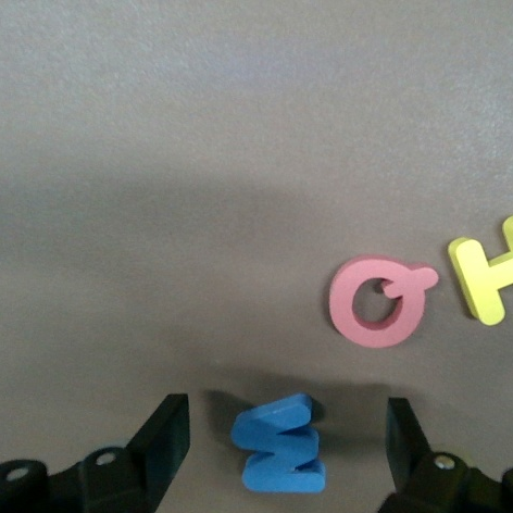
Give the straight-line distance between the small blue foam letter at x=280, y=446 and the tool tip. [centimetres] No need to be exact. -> 1 centimetre.
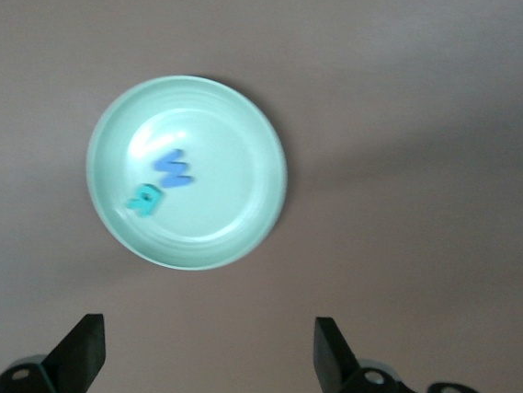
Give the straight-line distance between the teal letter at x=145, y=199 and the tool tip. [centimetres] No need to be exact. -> 25 centimetres.
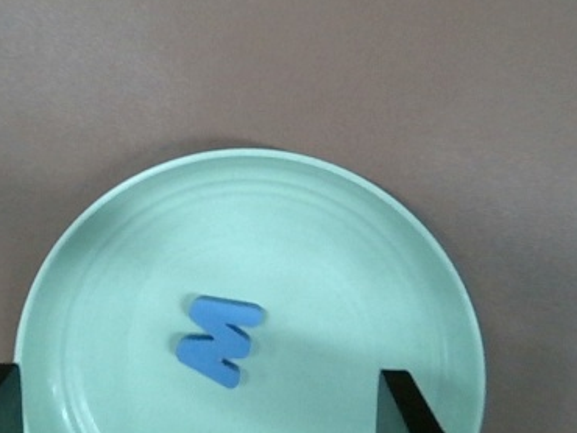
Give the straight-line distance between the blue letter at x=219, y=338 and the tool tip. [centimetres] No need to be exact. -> 11 centimetres.
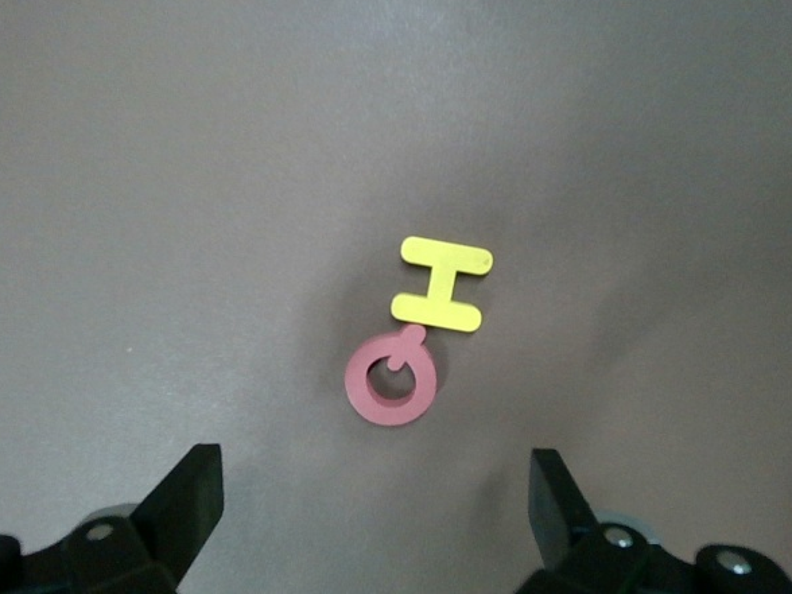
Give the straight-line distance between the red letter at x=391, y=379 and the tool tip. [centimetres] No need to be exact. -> 4 centimetres.
